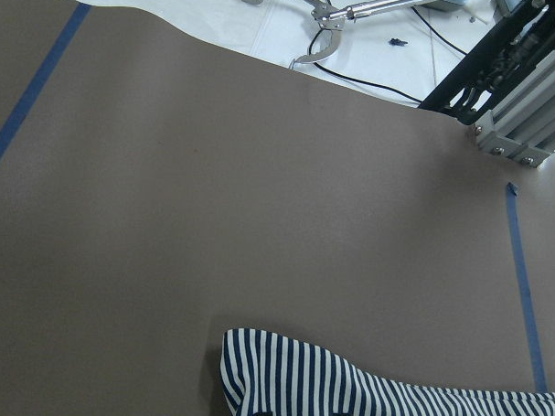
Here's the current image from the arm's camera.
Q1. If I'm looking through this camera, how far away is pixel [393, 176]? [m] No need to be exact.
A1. approx. 0.36 m

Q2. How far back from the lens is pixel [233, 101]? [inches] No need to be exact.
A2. approx. 14 in

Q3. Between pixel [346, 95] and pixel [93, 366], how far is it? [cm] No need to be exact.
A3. approx. 30 cm

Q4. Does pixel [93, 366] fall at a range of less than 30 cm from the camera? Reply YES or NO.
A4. YES

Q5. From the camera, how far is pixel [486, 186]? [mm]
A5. approx. 386 mm

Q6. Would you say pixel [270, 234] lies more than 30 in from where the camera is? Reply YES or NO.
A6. NO

